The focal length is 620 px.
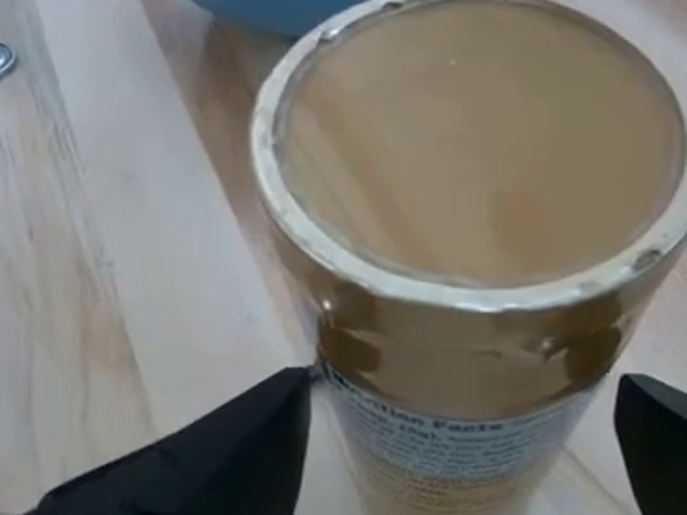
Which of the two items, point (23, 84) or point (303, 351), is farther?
point (23, 84)

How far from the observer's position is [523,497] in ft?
0.487

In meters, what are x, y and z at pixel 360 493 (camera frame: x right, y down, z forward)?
(0.005, 0.062, 0.159)

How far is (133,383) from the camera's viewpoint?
18.7cm

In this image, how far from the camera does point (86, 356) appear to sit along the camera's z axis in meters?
0.194

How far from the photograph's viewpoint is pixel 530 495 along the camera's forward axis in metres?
0.151

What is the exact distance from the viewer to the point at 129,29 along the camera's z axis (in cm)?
29.1

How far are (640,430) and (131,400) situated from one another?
0.470 feet

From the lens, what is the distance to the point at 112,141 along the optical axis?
0.817ft

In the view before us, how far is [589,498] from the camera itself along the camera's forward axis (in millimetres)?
151

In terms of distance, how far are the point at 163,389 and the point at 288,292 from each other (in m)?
0.047

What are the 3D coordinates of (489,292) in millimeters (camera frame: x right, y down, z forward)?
(17, 4, 71)

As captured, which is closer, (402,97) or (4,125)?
(402,97)

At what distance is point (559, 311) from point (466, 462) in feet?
0.150

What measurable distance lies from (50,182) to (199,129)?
0.057 meters

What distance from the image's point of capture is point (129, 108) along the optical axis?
25.9 centimetres

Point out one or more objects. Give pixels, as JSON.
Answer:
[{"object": "cup", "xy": [475, 233]}]

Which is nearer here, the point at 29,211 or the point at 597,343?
the point at 597,343
